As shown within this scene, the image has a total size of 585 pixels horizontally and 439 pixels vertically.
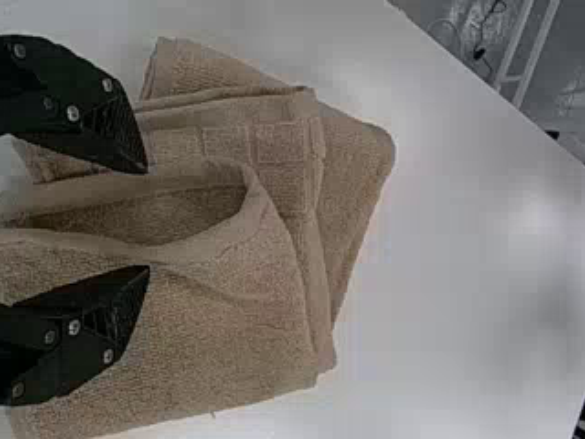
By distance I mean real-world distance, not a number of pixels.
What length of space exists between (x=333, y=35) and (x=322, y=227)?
13.9 centimetres

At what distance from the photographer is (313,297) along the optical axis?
267mm

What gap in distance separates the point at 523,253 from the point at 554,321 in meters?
0.139

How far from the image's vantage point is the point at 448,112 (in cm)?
35.7

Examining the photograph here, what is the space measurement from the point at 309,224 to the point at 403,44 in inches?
6.82

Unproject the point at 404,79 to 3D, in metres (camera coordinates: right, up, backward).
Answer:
(0.092, 0.115, -0.326)

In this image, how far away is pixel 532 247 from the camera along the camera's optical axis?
0.465 m

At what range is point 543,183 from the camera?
0.454m

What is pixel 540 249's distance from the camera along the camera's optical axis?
1.553 ft

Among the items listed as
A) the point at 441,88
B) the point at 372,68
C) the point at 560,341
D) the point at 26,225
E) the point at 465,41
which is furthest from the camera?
the point at 465,41

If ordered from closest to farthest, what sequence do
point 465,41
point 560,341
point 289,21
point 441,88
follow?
point 289,21
point 441,88
point 560,341
point 465,41

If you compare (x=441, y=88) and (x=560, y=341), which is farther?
(x=560, y=341)

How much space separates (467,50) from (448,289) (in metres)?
1.423

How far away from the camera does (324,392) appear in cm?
34.3

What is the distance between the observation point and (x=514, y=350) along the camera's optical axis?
48.5 cm

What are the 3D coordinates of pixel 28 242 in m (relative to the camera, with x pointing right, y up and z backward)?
(-0.138, -0.012, -0.204)

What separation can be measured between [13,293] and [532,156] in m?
0.483

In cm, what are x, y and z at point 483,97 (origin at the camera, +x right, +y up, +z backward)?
(18.1, 11.6, -37.7)

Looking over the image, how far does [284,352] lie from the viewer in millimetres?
255

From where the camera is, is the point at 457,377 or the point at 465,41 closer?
the point at 457,377

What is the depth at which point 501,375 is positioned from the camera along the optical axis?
0.482 meters

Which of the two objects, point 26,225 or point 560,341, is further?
point 560,341

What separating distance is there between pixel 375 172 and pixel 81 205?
19.3 cm
